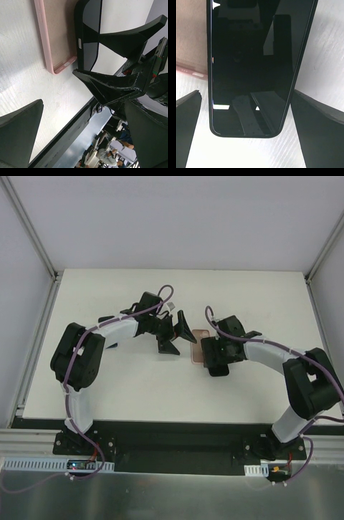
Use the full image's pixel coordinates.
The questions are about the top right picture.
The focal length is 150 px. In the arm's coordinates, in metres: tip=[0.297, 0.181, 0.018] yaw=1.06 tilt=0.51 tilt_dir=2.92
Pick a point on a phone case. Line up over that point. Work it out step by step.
Phone case: at (183, 29)
Going straight down, the gripper lands at: (245, 93)
Error right in the picture ≈ -0.058 m
Error up in the picture ≈ 0.058 m
Picture right, in the arm's axes = (cos(yaw), sin(yaw)) = (cos(1.06), sin(1.06)) = (0.489, 0.872)
Picture up, in the arm's axes = (-sin(yaw), cos(yaw)) = (-0.872, 0.489)
Move = error right · picture right + error up · picture up = -0.058 · (0.489, 0.872) + 0.058 · (-0.872, 0.489) = (-0.079, -0.022) m
Target = tip + move = (0.297, 0.181) + (-0.079, -0.022) = (0.218, 0.159) m
Distance to move = √((-0.079)² + (-0.022)²) = 0.082 m
Lined up to begin with (within 0.02 m)? 0.082 ≥ 0.02, so no
